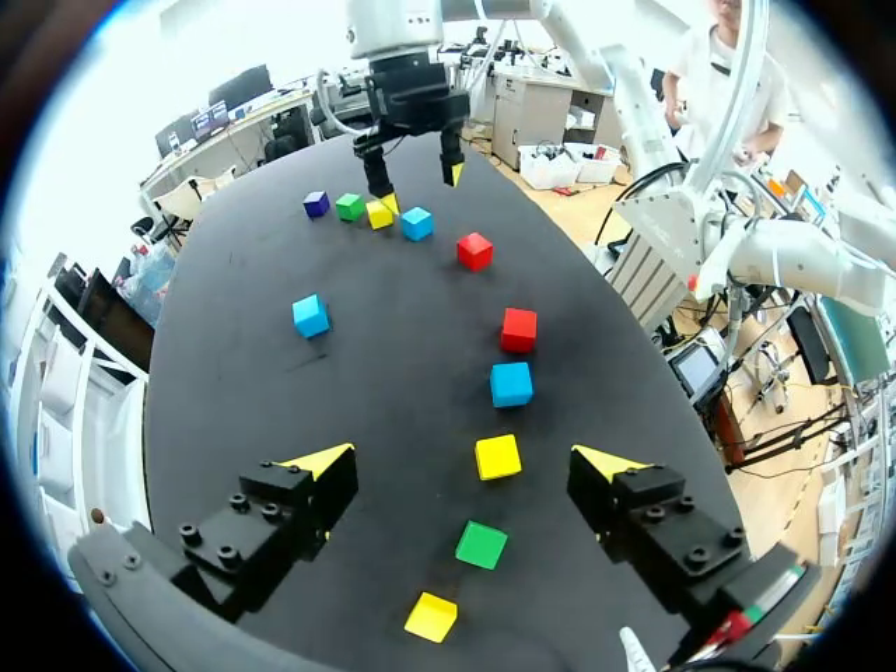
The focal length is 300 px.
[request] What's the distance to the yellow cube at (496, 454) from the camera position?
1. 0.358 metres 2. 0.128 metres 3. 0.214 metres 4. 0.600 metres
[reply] 3.
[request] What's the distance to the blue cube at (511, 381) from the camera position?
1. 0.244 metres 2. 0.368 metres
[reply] 1.
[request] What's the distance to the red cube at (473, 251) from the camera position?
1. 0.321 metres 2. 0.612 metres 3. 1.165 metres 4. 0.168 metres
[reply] 1.
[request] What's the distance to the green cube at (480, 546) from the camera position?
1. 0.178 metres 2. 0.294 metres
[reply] 1.
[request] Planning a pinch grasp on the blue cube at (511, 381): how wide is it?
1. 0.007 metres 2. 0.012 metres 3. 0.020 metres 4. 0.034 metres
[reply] 4.
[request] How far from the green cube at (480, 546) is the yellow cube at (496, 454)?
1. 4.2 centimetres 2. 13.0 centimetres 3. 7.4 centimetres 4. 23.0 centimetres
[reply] 3.
